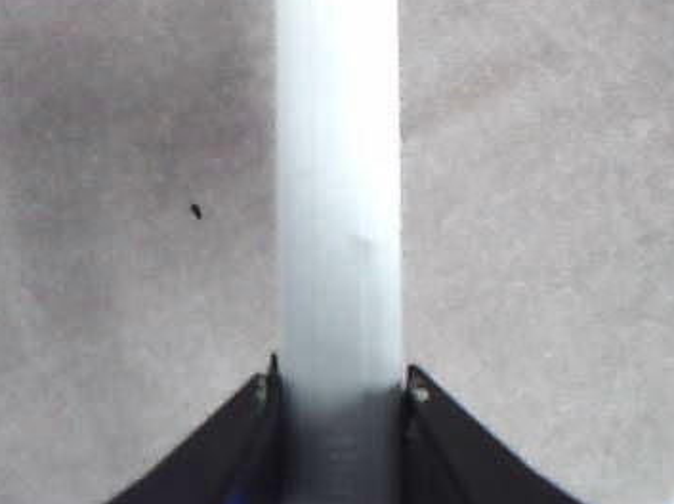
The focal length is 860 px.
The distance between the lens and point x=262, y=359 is twenty-seven centimetres.
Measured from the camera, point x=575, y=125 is thirty centimetres away.
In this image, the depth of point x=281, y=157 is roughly twelve centimetres.
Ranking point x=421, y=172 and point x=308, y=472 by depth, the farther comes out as point x=421, y=172.
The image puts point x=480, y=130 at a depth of thirty centimetres.
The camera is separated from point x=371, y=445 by twelve centimetres.
